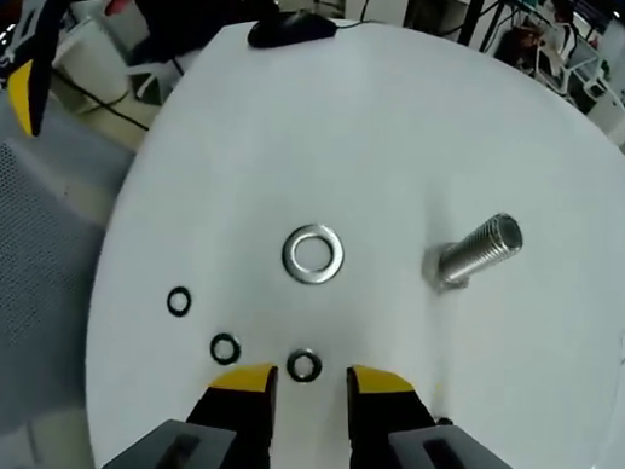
What distance is point (214, 440) from the camera at? Give it in cm. Roughly is fine. Maybe 5 centimetres.
Say which is nearer to the lens: point (97, 330) or point (148, 172). Point (97, 330) is closer to the camera.
farther from camera: point (244, 46) or point (343, 307)? I think point (244, 46).
Is point (306, 36) set back farther from the camera than point (416, 235)? (yes/no) Yes.
Now find how far point (97, 330) is from point (244, 46). Give it in cm. Roughly is fine. The distance is about 33 centimetres.
Measure how far point (148, 172) and point (306, 36) are from each other. Give it in cm. Roughly is fine. 23 centimetres
